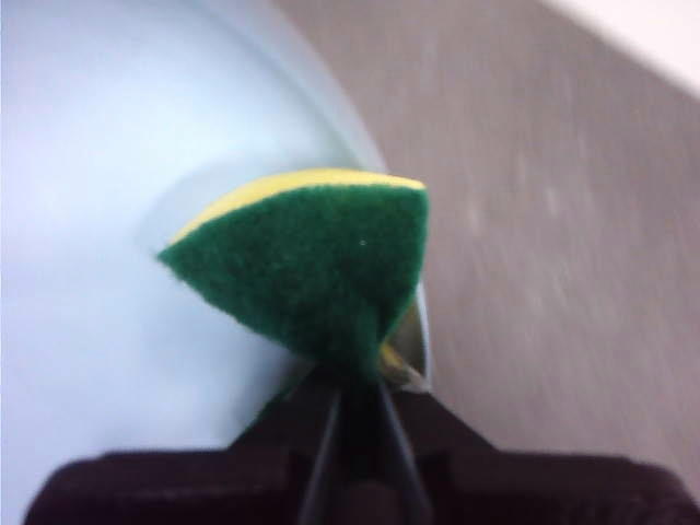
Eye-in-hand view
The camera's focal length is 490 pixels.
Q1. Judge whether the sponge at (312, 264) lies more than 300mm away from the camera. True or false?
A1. False.

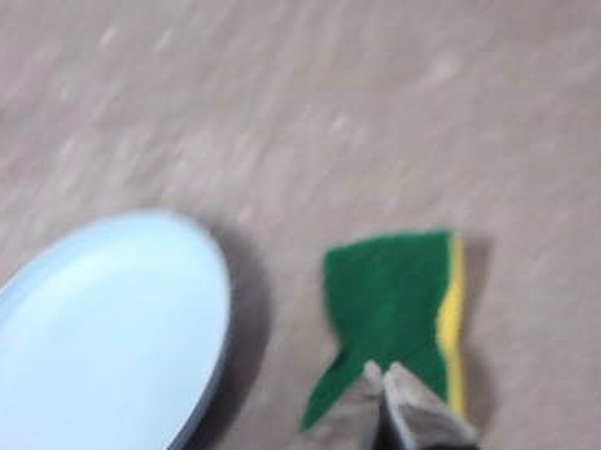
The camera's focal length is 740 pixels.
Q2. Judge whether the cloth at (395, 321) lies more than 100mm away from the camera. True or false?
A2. True.

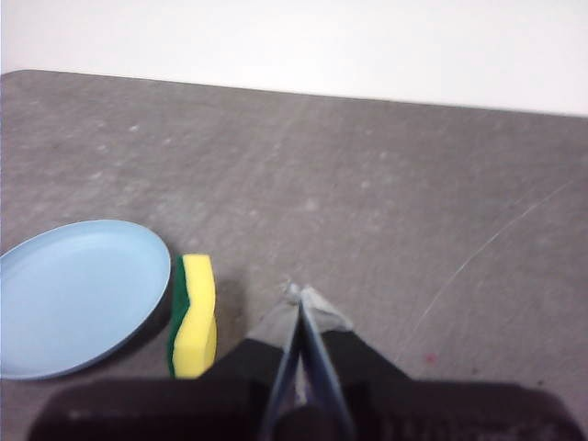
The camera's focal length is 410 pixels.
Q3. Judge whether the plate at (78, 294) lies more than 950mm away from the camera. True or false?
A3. False.

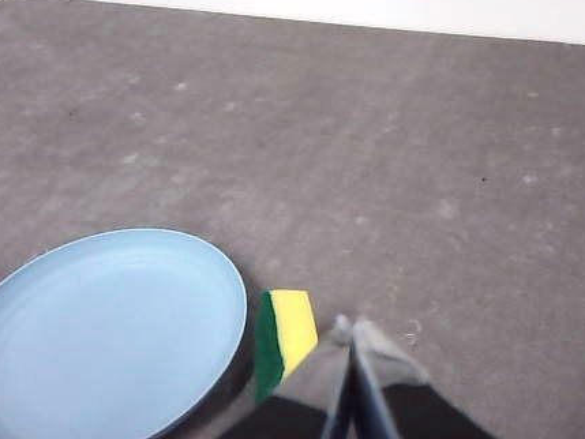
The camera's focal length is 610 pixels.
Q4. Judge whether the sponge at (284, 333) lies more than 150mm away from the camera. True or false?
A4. True.

